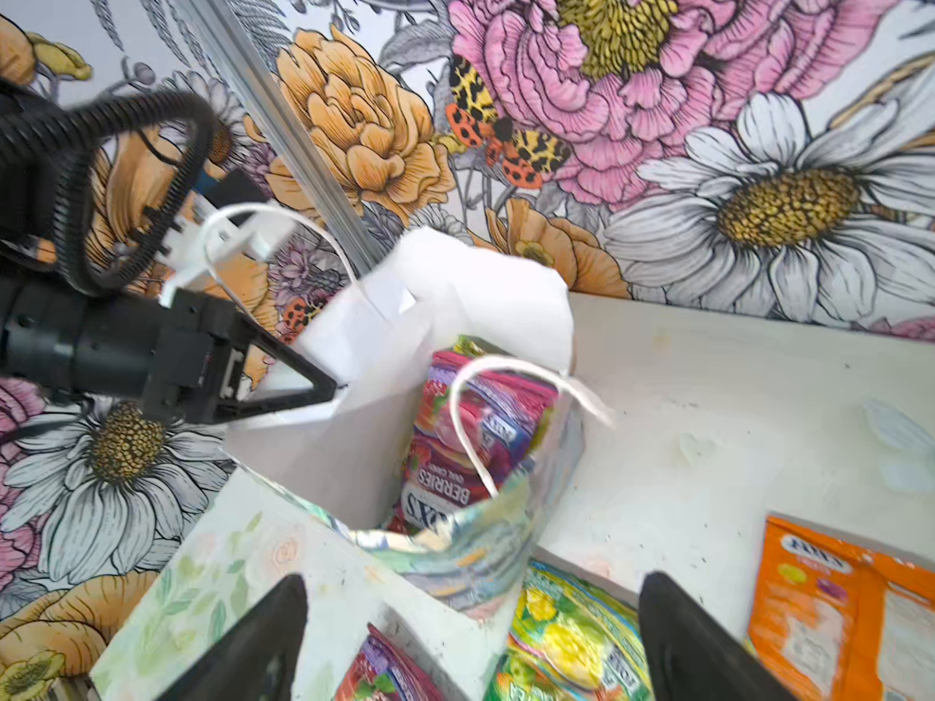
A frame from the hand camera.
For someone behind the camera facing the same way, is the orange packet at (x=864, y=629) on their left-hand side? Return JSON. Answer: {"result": "no"}
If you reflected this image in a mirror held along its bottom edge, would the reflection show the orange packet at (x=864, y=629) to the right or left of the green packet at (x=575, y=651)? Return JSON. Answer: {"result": "right"}
